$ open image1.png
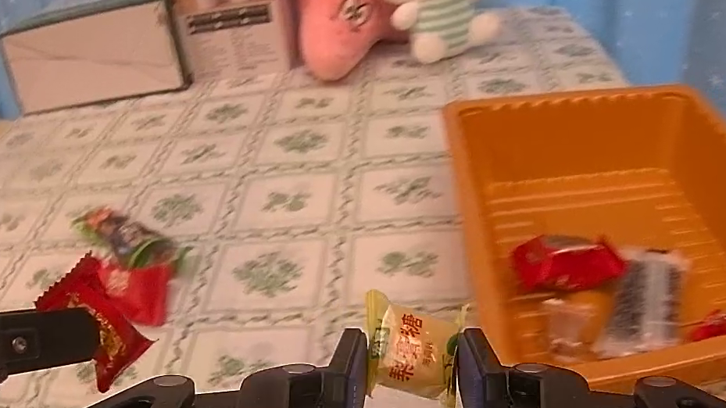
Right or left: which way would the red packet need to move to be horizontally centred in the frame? Right
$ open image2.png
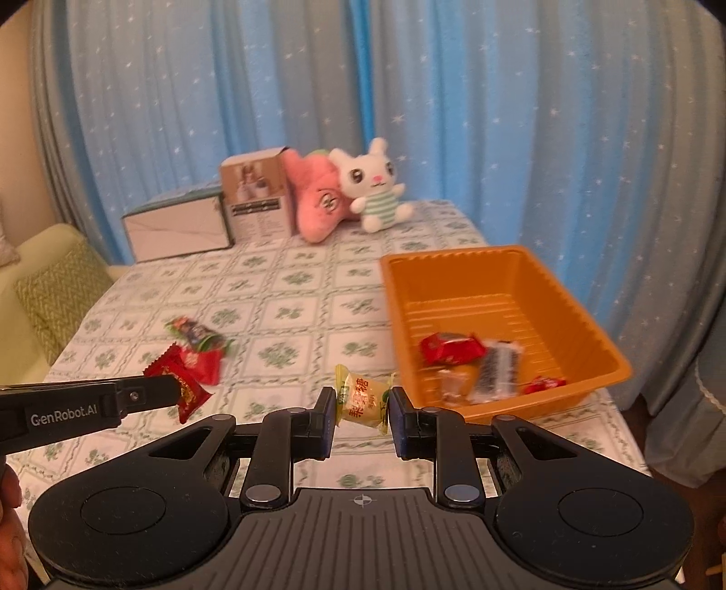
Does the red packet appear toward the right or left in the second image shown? Left
